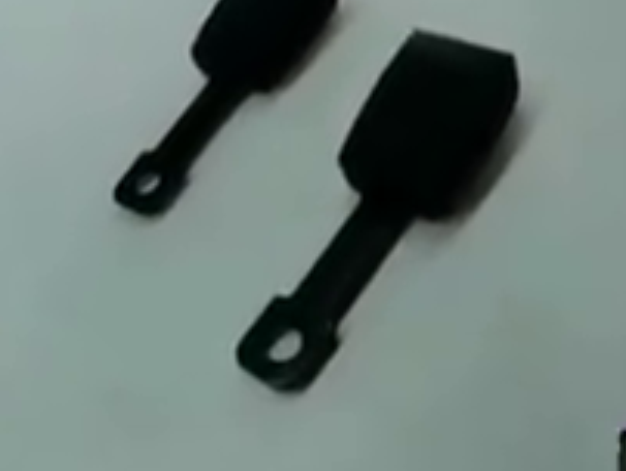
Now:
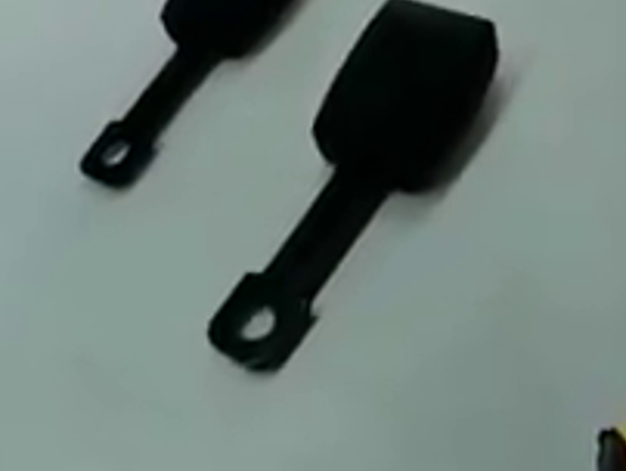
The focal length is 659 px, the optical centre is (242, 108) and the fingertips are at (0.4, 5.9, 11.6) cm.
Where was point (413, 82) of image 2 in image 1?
[436, 113]
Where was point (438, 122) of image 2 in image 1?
[459, 152]
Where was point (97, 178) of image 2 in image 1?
[129, 206]
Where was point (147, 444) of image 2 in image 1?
[172, 461]
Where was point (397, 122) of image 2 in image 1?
[419, 152]
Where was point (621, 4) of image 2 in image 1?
out of view
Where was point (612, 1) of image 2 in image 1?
out of view
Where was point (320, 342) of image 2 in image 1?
[345, 364]
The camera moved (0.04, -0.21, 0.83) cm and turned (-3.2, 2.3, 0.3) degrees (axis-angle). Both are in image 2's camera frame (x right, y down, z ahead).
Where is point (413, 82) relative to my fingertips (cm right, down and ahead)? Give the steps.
Same point in image 1: (436, 113)
Lens distortion: small
With the camera's turn undone = (436, 113) rotated by (3.2, -2.3, -0.3) degrees = (408, 75)
Parallax in y = 75 - 82 = -7 px, too small to triangulate
Depth by eye ~ 23.7 cm
Right of the camera ~ 6.3 cm
Down from the camera ~ -1.0 cm
From the fingertips = (right, down, depth) - fingertips = (6.3, -1.0, 23.7) - (0.4, 5.9, 11.6) = (5.9, -6.9, 12.1) cm
Between the fingers? no
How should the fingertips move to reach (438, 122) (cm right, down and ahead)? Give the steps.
Same point in image 1: (459, 152)
Lens distortion: small
With the camera's turn undone = (459, 152) rotated by (3.2, -2.3, -0.3) degrees = (430, 114)
Parallax in x = 430 - 438 = -8 px, too small to triangulate
Depth by eye ~ 23.3 cm
Right of the camera ~ 7.2 cm
Down from the camera ~ 0.5 cm
From the fingertips = (right, down, depth) - fingertips = (7.2, 0.5, 23.3) - (0.4, 5.9, 11.6) = (6.8, -5.4, 11.7) cm
Between the fingers? no
